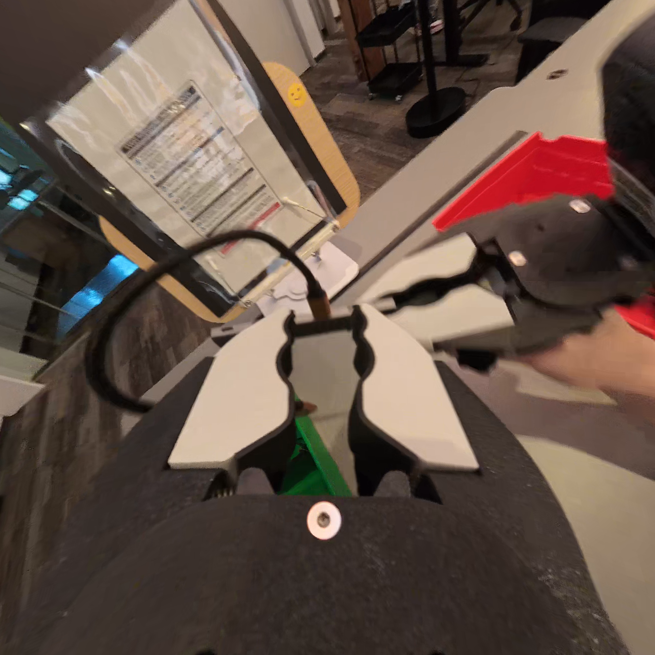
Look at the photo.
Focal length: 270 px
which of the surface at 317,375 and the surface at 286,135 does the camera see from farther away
the surface at 317,375
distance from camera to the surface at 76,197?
approximately 309cm
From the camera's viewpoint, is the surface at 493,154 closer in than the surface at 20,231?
yes
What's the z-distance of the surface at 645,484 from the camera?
approximately 28cm
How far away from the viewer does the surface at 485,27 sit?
approximately 209cm
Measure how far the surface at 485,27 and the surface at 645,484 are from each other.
approximately 316cm
